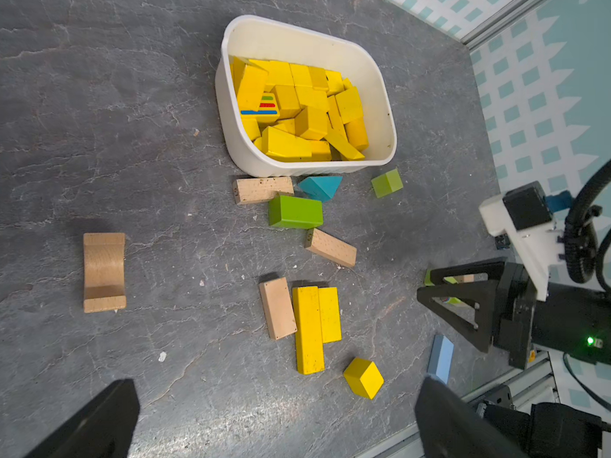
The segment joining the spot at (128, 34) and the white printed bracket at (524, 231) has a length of 42.9 cm.
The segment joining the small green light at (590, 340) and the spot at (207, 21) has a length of 49.2 cm.
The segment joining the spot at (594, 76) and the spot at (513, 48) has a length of 18.0 cm.
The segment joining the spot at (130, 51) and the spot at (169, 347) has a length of 28.7 cm.
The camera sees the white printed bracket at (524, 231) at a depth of 28.5 cm.
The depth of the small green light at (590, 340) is 27.0 cm.
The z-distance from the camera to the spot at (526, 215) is 28.1 cm.
